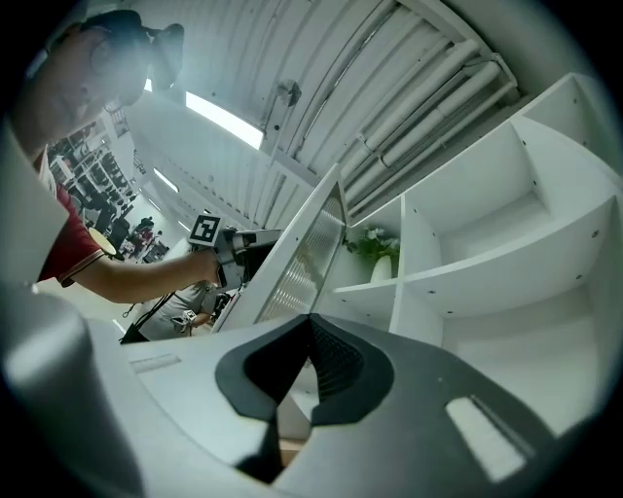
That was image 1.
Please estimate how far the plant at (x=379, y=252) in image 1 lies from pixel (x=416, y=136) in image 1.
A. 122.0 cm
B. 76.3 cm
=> B
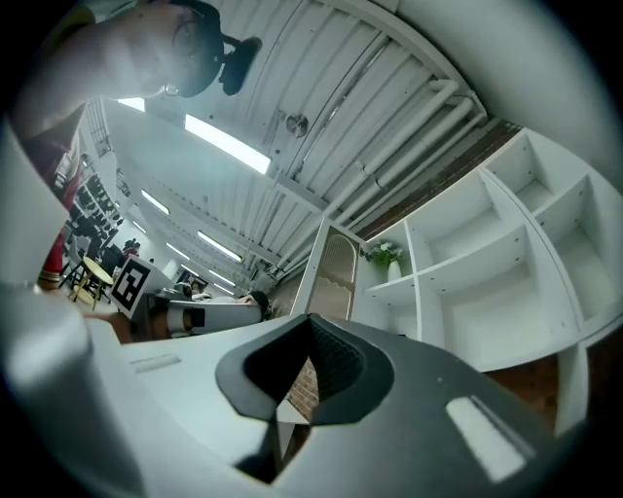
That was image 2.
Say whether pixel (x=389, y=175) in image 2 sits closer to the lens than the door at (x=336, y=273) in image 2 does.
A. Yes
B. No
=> B
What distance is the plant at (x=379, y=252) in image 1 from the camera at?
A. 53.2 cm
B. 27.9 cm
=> A
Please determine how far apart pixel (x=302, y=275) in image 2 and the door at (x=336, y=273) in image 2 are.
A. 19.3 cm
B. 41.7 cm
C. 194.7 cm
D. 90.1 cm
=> C
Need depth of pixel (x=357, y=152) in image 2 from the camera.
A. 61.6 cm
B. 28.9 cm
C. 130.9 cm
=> C
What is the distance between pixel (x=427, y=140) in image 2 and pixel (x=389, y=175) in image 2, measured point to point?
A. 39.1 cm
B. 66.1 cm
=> A
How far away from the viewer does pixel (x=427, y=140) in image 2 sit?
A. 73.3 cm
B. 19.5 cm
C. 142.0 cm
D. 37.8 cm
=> A
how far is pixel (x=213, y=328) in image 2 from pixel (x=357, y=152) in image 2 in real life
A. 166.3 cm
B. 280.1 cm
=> A
